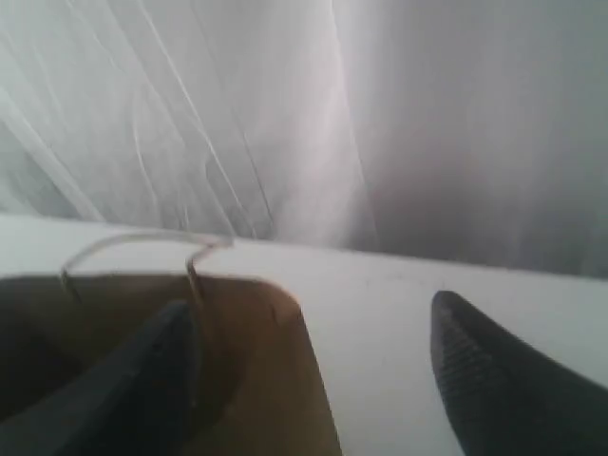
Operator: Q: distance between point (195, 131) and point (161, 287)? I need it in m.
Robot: about 0.420 m
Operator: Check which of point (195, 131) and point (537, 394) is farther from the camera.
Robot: point (195, 131)
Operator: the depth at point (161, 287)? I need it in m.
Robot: about 0.234 m
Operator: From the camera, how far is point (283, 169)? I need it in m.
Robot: about 0.619 m
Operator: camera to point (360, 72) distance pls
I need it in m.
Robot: about 0.461 m
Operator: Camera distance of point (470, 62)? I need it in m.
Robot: about 0.414 m
